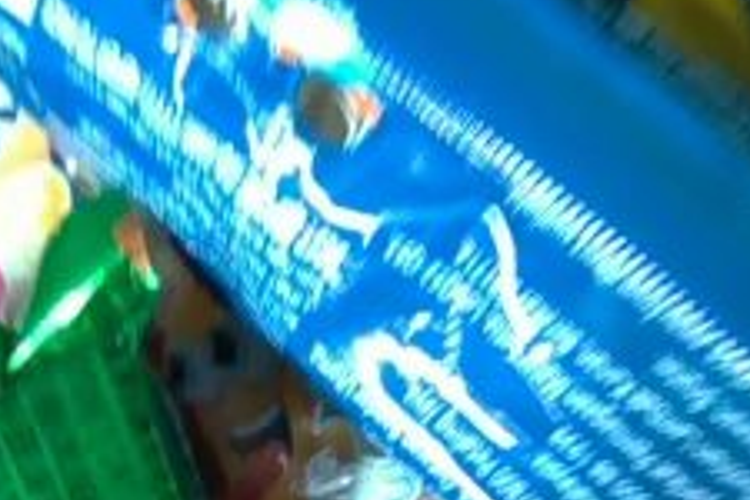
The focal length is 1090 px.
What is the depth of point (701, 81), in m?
0.085
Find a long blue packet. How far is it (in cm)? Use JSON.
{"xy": [491, 215], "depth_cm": 8.1}
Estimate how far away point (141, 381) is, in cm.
11.0
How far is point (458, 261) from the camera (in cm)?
8.3
